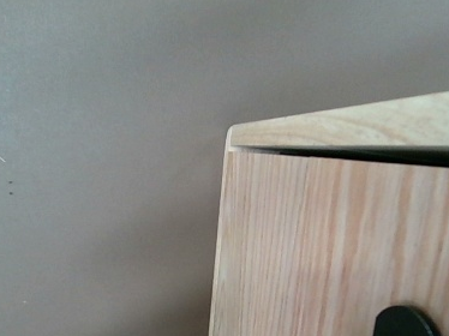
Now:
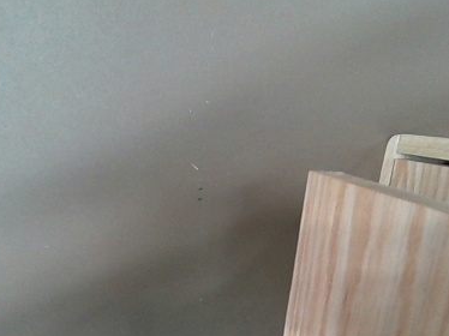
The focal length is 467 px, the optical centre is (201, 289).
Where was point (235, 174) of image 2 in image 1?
[47, 166]
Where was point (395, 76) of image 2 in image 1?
[224, 63]
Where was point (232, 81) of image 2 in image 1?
[31, 66]
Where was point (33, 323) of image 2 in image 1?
out of view
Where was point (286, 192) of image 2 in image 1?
[109, 187]
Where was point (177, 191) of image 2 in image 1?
out of view
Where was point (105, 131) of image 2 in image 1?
out of view
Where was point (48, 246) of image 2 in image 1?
out of view
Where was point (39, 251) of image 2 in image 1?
out of view
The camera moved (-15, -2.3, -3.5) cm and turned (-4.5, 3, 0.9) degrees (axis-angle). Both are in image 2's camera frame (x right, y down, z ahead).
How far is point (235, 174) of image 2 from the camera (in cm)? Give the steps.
Match in image 1: (47, 166)
Lens distortion: small
With the camera's turn undone = (47, 166) rotated by (4.5, -3, -0.9) degrees = (13, 126)
Disparity in x = 13 - 235 = -222 px
Pixels from centre = 13 - 201 = -188 px
Depth = (focal length * move right - pixels from centre * move ahead) / disparity = (467 * (-15) - (-188) * (-3.5)) / (-222) = (-7005 - 658) / (-222) = -7663 / (-222) = 34.5 cm
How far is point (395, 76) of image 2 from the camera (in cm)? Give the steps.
Match in image 1: (224, 63)
Lens distortion: small
With the camera's turn undone = (224, 63) rotated by (4.5, -3, -0.9) degrees = (196, 16)
Disparity in x = 196 - 395 = -199 px
Pixels from centre = 196 - 201 = -5 px
Depth = (focal length * move right - pixels from centre * move ahead) / disparity = (467 * (-15) - (-5) * (-3.5)) / (-199) = (-7005 - 17.5) / (-199) = -7022.5 / (-199) = 35.3 cm
